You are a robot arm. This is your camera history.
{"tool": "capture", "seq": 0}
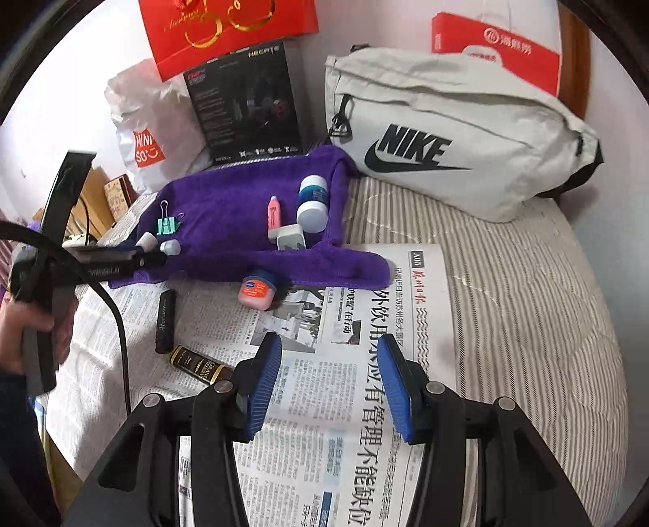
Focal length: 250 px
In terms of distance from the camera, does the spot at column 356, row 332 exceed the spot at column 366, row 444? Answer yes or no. Yes.
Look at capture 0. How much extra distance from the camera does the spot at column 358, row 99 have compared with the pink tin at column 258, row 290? Approx. 50 mm.
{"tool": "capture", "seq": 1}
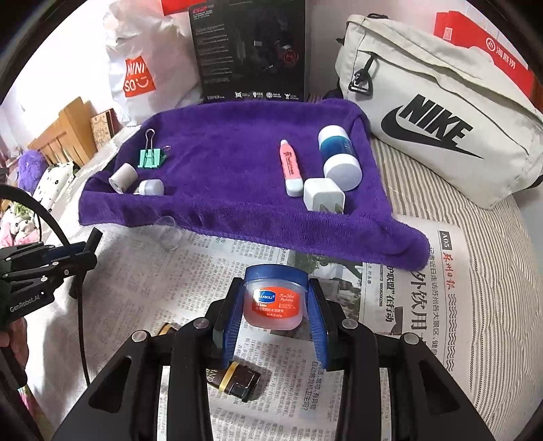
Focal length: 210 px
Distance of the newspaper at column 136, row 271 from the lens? Approx. 159 mm.
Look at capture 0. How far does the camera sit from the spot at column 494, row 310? Approx. 199 mm.
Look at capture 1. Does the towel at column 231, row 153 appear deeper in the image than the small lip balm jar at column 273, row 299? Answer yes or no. Yes.
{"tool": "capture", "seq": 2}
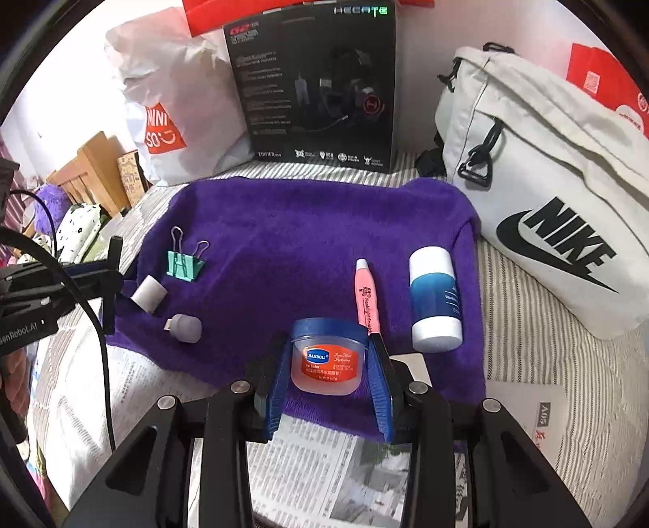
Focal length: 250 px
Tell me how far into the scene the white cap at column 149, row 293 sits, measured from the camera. Approx. 195 mm.
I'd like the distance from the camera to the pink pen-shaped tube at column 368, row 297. Approx. 189 mm.
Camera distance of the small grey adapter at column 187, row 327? Approx. 176 mm.
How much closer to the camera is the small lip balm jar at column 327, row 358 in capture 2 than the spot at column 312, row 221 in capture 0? 161 mm.
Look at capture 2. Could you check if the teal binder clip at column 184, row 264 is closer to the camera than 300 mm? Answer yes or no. Yes.
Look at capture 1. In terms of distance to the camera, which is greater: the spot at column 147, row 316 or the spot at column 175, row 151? The spot at column 175, row 151.
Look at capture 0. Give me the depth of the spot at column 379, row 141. Approx. 288 mm.
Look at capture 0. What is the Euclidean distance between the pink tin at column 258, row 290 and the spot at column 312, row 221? Approx. 97 mm.
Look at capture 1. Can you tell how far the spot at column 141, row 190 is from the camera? Approx. 184 mm.
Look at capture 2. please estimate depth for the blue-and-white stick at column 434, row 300 Approx. 158 mm.
